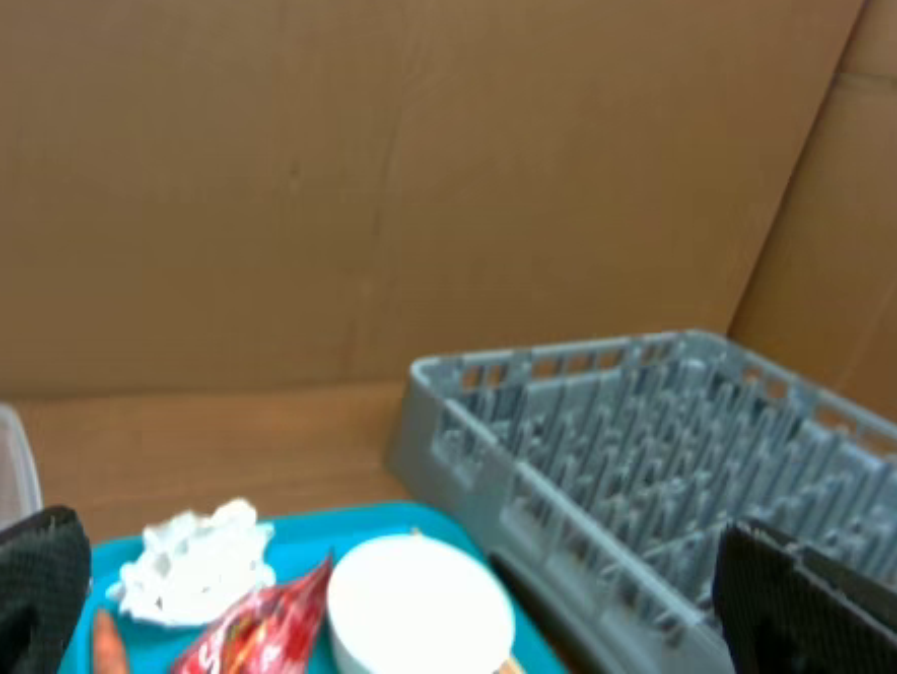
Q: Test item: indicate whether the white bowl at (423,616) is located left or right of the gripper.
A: right
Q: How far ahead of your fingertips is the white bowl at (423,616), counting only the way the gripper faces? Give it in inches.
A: 8.7
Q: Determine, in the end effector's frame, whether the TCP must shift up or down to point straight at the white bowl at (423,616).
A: down
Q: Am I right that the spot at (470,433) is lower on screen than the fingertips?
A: no
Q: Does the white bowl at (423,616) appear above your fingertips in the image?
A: no
